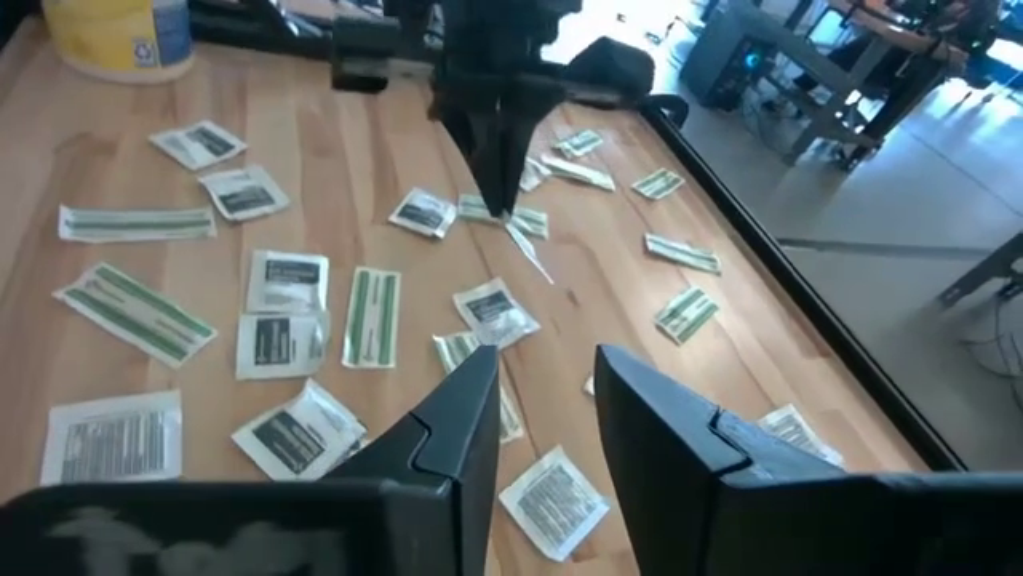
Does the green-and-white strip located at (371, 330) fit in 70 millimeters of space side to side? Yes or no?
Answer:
yes
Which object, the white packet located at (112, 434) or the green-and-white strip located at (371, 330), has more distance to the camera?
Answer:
the green-and-white strip
